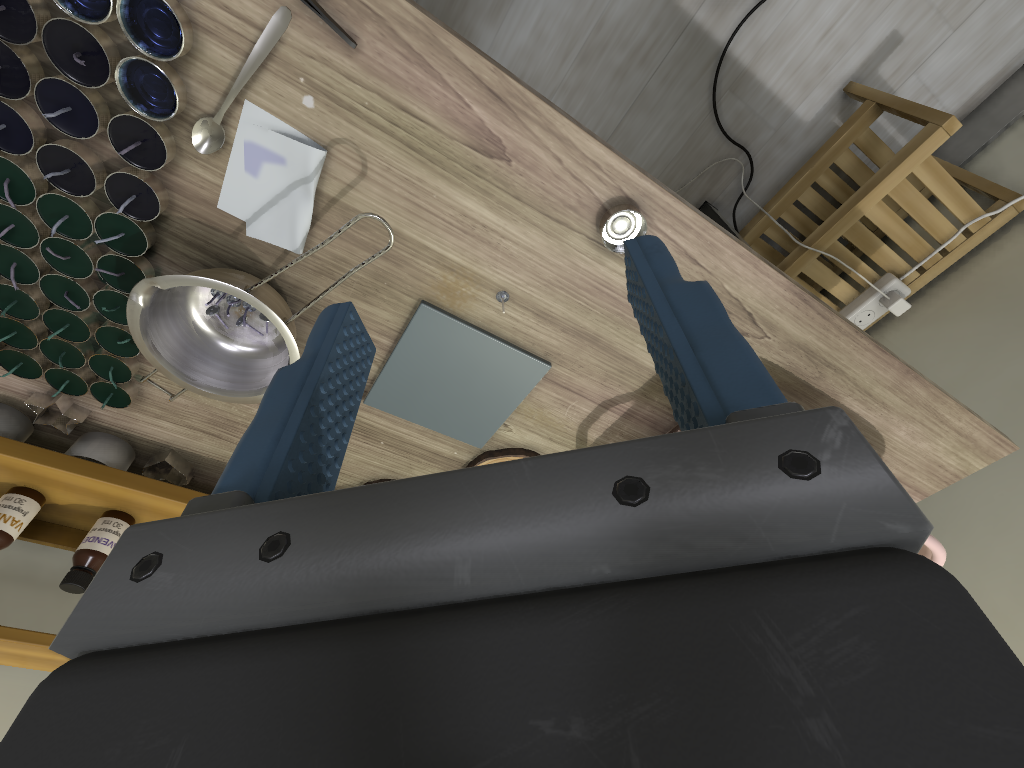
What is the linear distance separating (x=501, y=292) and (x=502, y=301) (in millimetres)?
10

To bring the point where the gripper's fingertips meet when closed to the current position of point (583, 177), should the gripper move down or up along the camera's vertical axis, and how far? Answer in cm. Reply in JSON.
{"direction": "up", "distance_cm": 13.9}

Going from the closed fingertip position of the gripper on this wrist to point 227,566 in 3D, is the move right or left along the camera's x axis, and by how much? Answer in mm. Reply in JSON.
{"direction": "left", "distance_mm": 33}

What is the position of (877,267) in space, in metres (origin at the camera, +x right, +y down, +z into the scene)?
(0.833, -0.266, 1.107)

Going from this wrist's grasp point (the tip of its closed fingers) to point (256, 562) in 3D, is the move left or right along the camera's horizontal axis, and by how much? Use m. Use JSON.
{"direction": "left", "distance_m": 0.029}

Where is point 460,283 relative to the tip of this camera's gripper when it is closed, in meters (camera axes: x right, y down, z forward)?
(-0.041, -0.066, 0.296)

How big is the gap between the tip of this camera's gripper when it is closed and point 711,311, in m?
0.069

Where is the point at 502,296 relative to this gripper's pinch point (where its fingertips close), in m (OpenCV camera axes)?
(-0.002, -0.055, 0.303)

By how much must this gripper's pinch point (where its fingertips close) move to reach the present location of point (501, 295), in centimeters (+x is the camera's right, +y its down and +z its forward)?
(-0.3, -5.6, 30.4)

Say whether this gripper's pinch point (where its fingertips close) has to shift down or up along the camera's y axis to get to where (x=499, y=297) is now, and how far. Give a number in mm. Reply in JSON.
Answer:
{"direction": "up", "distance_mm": 55}

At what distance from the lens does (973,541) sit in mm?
779

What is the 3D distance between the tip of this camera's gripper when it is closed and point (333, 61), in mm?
290

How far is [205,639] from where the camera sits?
6.2cm

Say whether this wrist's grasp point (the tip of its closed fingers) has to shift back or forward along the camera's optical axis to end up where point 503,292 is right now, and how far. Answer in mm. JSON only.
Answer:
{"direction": "forward", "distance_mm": 302}

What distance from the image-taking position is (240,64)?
333mm

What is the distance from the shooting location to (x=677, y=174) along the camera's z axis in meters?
1.119

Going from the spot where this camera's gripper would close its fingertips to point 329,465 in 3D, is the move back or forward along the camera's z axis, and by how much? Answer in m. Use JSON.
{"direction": "back", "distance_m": 0.033}

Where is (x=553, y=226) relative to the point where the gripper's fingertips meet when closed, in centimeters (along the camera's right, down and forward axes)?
(4.2, -10.8, 26.3)
